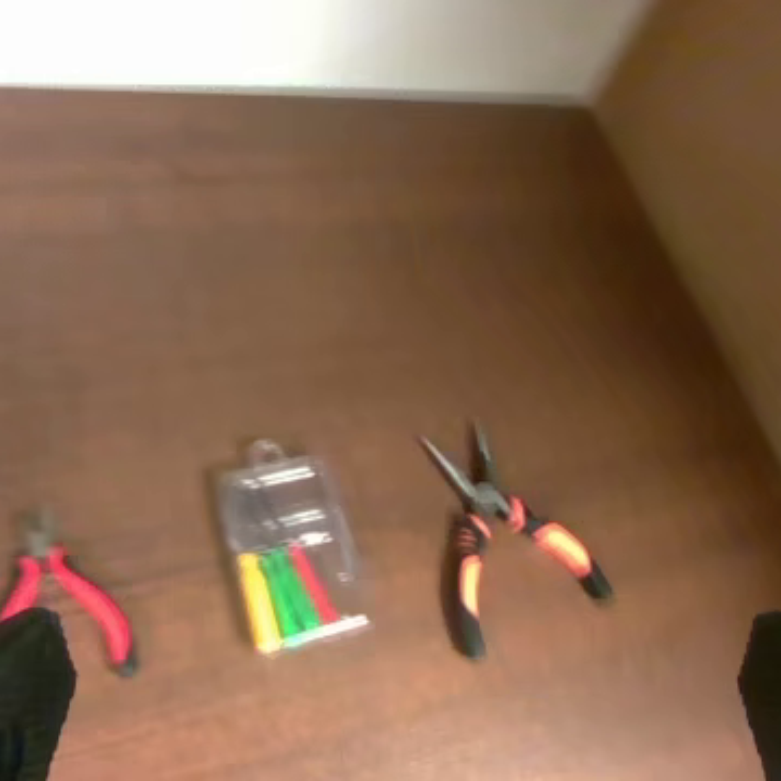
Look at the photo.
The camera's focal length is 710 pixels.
If the goal is clearance from the pliers at 489,502, is the correct sideways move for the gripper right or left?
[a] right
[b] left
Answer: b
Is the pliers at 489,502 positioned on the right or on the left of the handle at 94,599, as seen in the image?
[a] right
[b] left
Answer: a
